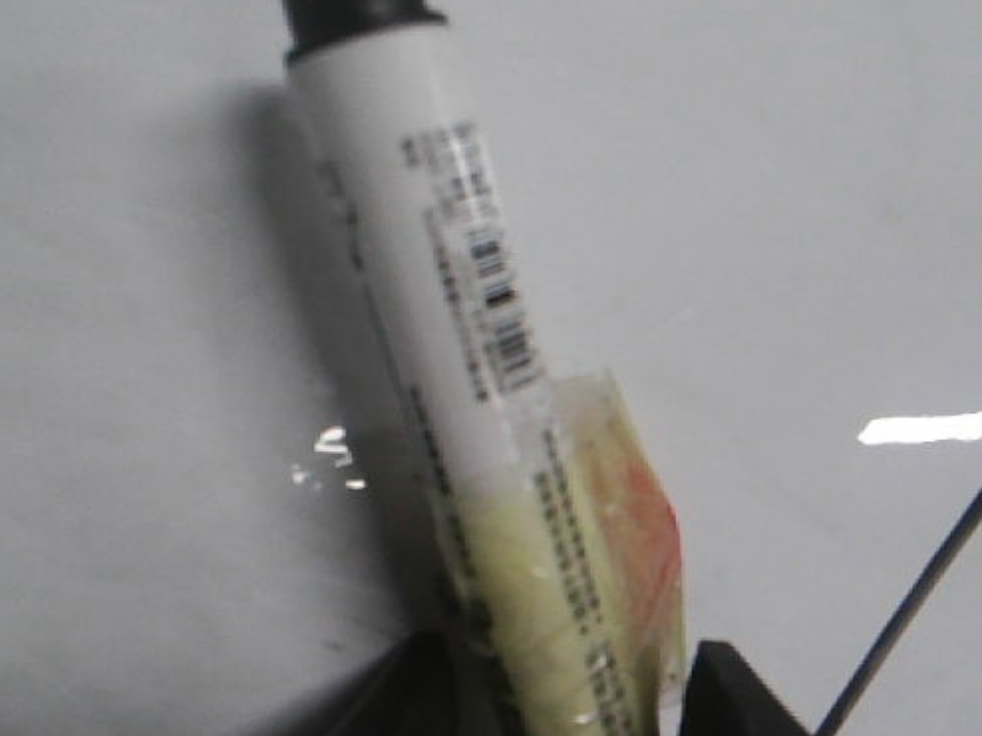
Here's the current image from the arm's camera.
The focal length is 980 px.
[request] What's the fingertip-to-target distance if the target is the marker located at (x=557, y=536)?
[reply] That's about 0.025 m.
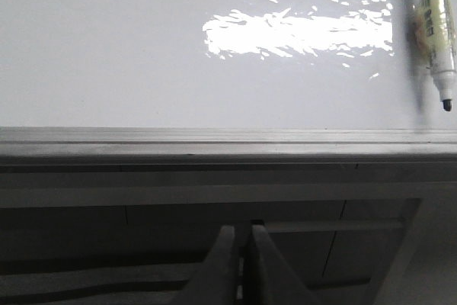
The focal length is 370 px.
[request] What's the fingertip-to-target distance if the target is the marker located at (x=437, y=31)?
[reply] That's about 0.218 m.
